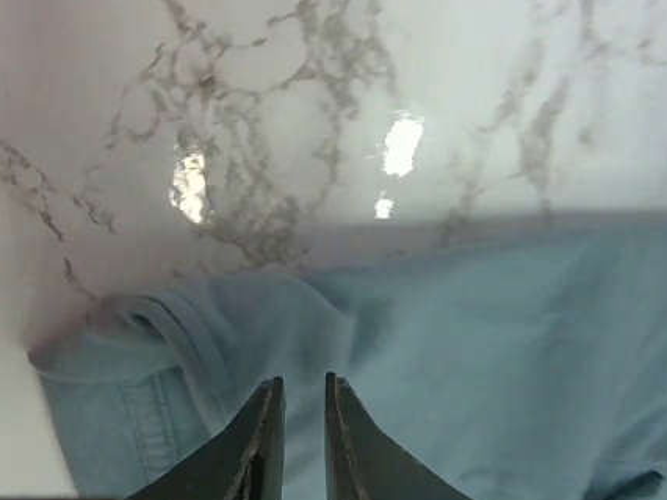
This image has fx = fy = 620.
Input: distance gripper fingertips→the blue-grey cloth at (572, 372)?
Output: 5.4 inches
